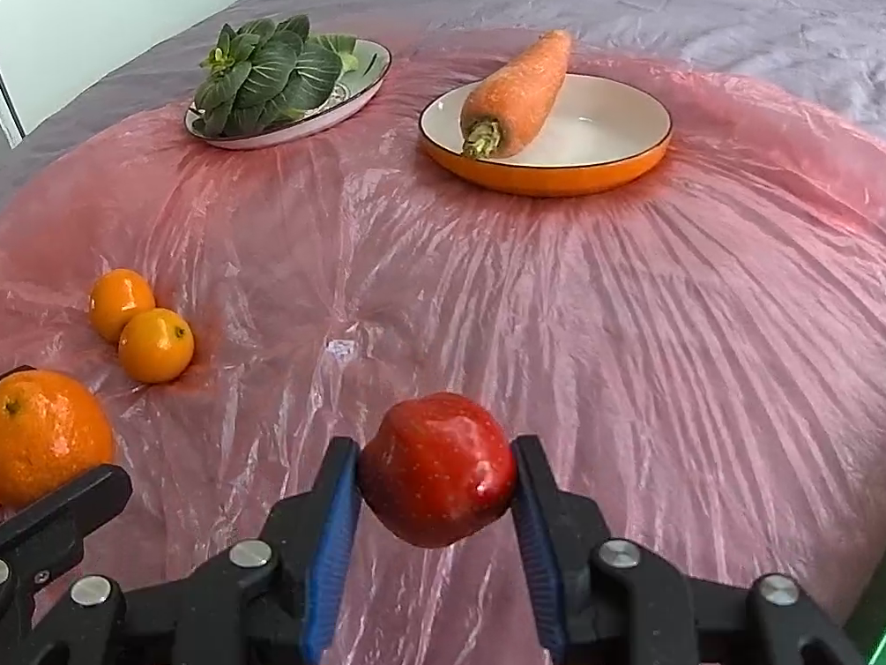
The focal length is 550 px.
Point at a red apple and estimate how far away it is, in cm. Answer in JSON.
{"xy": [439, 469], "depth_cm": 10.0}
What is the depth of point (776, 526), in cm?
14.8
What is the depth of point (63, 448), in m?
0.11
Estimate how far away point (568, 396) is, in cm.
19.6
